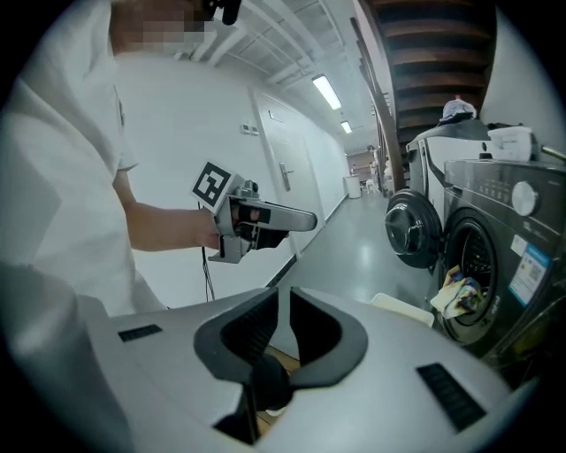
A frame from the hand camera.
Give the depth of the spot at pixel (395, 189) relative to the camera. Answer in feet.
about 4.7 feet
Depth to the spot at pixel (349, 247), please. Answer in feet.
about 5.1 feet
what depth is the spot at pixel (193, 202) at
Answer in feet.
about 2.4 feet
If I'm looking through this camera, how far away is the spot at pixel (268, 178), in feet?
about 4.2 feet
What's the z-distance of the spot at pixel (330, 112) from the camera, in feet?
about 9.1 feet
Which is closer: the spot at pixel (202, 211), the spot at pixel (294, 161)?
the spot at pixel (202, 211)
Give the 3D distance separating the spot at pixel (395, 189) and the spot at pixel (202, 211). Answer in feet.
about 6.9 feet
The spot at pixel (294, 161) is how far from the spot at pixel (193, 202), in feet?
about 4.6 feet
